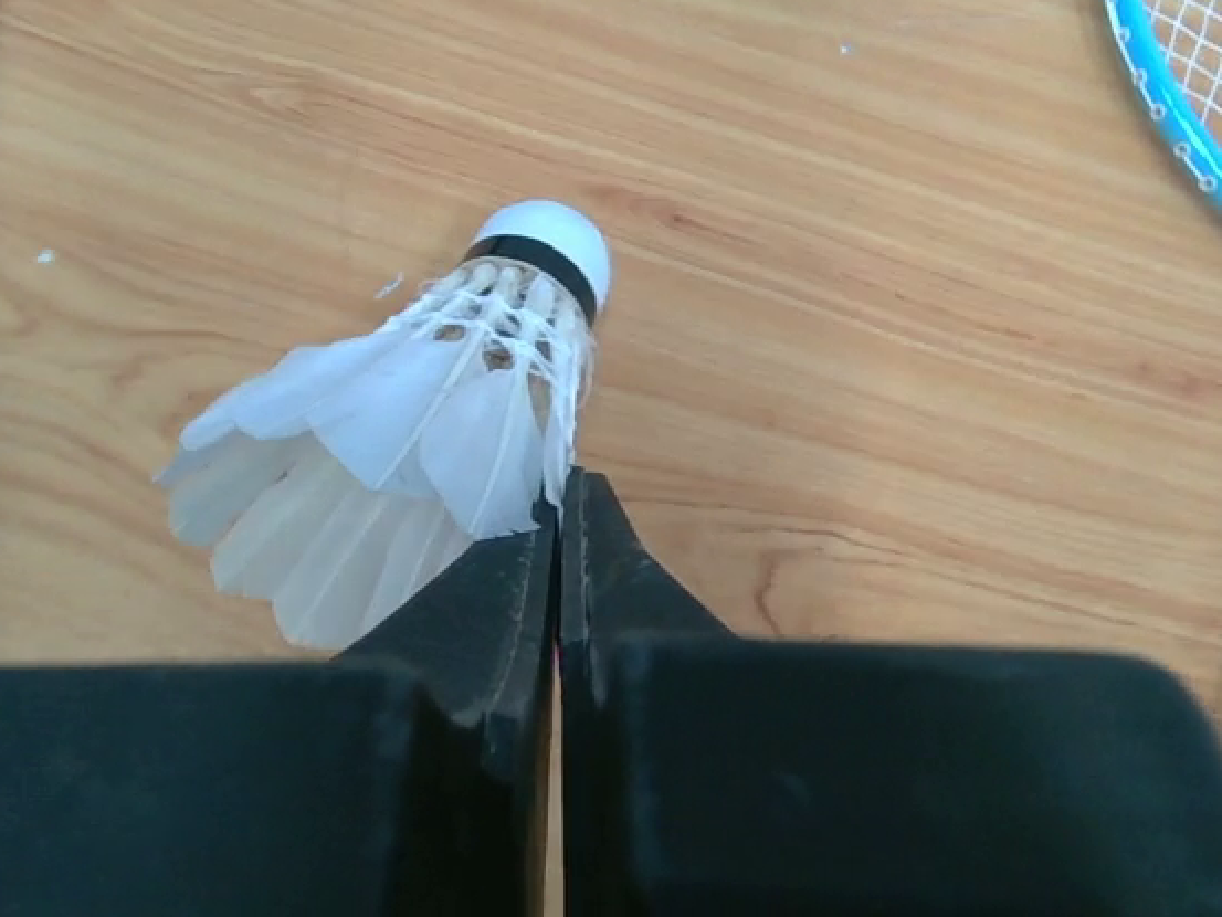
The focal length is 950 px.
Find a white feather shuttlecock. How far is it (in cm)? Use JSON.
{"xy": [394, 431], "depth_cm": 13.1}
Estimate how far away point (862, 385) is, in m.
0.20
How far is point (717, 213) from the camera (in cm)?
20.8
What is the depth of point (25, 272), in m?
0.17
